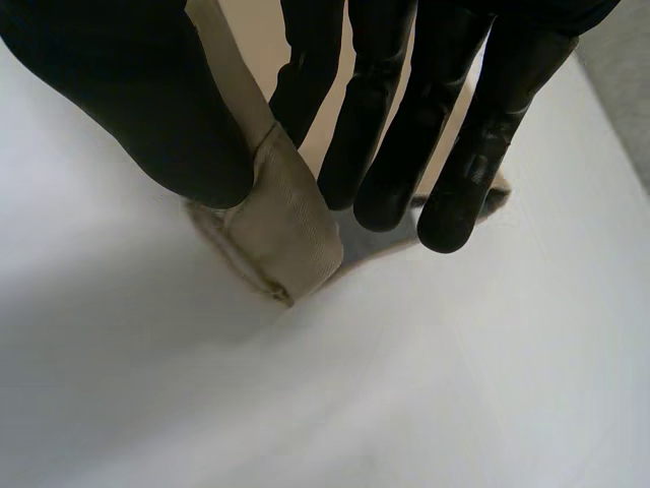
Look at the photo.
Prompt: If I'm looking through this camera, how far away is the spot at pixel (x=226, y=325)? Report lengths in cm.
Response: 22.2 cm

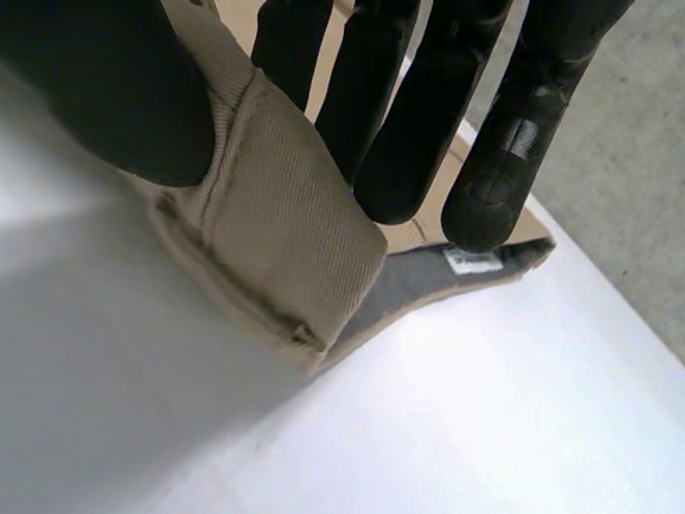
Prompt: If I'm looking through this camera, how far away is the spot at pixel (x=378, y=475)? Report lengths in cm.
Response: 19.3 cm

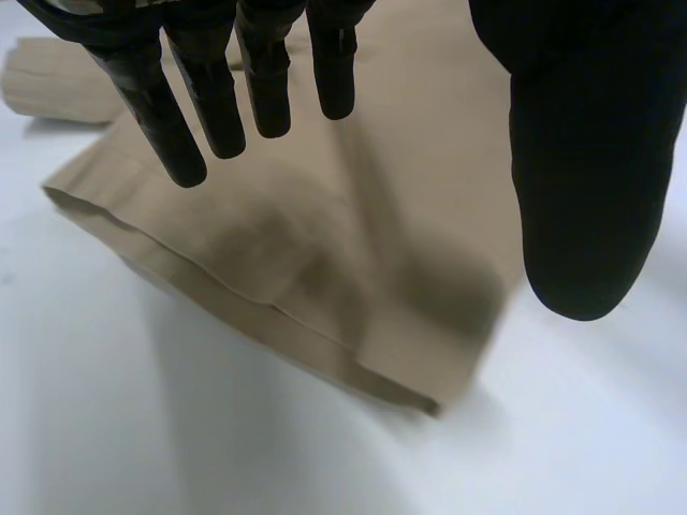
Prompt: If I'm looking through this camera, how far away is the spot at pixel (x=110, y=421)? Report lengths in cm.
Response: 16.9 cm

